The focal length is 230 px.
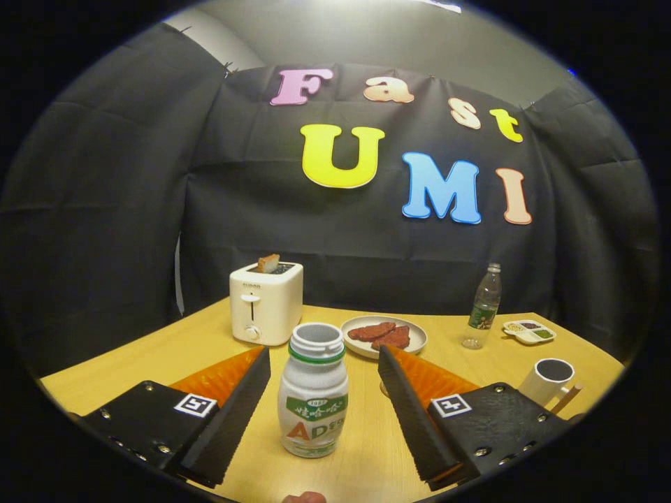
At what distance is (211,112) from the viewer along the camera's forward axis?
73.9cm

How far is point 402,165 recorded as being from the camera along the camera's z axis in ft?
2.467

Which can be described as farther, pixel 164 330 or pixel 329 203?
pixel 329 203

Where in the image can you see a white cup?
[549,381]

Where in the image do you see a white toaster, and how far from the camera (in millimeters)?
(265, 301), 399 millimeters

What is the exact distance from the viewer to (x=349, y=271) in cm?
75.3

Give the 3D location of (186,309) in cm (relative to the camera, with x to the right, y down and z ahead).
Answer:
(-62.0, 27.2, 77.8)

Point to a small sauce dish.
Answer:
(528, 332)

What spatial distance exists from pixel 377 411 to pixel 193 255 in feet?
2.755

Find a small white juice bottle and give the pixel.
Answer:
[313,391]

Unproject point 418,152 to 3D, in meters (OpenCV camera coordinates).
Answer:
(0.312, -0.430, 0.752)

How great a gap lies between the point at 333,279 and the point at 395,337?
349 millimetres

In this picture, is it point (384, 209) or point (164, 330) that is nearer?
point (164, 330)

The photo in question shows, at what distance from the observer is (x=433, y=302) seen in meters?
0.751

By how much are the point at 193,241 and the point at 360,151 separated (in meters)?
0.727

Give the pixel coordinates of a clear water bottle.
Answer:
[482,307]

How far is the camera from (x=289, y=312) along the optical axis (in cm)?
44.3

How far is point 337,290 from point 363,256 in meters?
0.155

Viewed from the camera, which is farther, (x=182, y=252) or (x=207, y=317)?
(x=182, y=252)

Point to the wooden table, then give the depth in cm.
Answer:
(170, 349), 33.5 cm

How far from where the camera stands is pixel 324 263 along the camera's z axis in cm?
75.3

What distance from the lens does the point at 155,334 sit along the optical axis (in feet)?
1.259

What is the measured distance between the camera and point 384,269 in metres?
0.751
